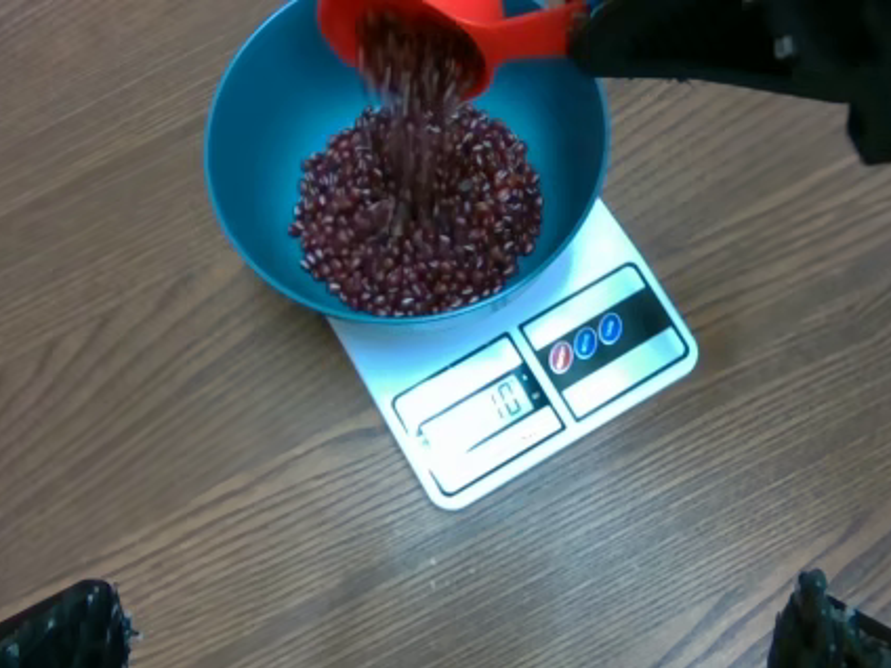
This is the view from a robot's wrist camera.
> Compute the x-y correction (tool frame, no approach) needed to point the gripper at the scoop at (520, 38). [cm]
Right 2.0 cm, then up 7.5 cm
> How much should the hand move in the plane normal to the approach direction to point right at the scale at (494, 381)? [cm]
Right 1.8 cm, then down 7.6 cm
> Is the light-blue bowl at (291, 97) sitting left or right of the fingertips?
Left
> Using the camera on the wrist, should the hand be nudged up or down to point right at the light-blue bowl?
Up
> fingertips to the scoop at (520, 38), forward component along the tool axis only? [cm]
Roughly 17.0 cm
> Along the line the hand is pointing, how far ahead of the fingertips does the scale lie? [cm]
Roughly 23.1 cm
